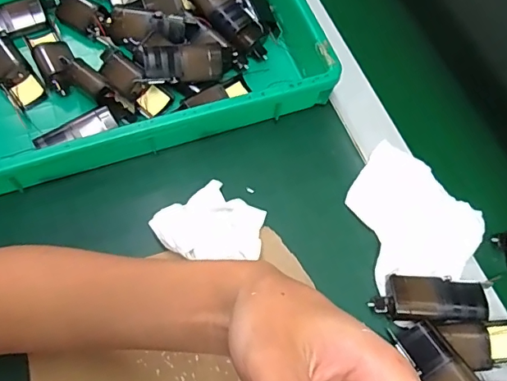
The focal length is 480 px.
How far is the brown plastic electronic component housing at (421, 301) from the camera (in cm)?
39.4
